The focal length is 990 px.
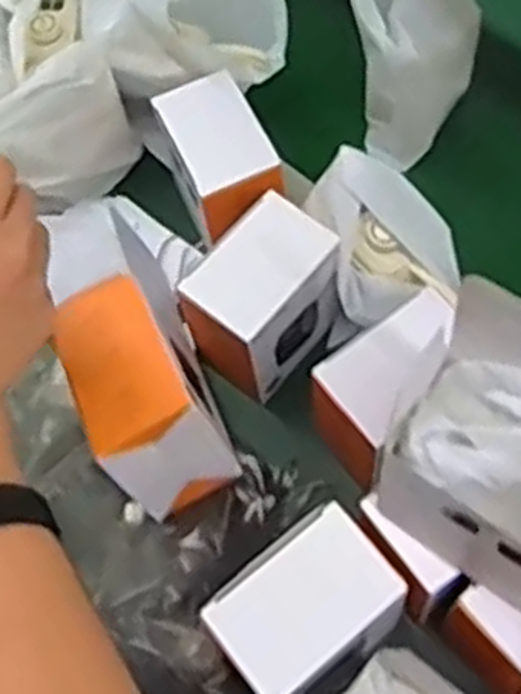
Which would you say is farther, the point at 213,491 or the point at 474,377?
the point at 213,491

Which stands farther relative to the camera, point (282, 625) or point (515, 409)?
point (282, 625)

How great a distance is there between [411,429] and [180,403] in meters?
0.160

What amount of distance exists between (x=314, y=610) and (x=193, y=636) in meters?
0.108

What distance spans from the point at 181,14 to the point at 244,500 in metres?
0.361

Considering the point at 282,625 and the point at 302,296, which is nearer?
the point at 282,625

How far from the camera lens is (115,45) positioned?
0.730m

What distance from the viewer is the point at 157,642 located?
62.2 cm

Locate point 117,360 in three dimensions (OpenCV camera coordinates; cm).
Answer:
(-8.7, 0.7, 60.4)

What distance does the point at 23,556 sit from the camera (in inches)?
16.47

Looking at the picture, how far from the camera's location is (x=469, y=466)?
45.3 centimetres

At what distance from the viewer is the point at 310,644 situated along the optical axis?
54.6 cm

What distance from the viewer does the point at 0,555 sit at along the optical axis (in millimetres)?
417

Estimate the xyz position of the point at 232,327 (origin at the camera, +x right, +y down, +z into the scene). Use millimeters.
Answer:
(-18, -14, 626)

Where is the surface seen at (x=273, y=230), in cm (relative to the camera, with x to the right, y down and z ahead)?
(0.8, -7.6, 63.4)

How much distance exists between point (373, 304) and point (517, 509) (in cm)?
23.7

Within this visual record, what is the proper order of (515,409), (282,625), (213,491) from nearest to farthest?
(515,409) < (282,625) < (213,491)

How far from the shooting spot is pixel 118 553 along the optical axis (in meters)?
0.633

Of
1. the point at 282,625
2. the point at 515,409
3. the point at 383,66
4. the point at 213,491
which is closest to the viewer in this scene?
the point at 515,409

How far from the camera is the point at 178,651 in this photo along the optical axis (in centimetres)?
62.4

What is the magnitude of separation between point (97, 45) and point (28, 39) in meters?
0.067

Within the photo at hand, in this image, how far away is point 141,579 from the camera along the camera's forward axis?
0.606 metres

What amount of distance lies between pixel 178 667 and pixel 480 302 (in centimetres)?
31.2
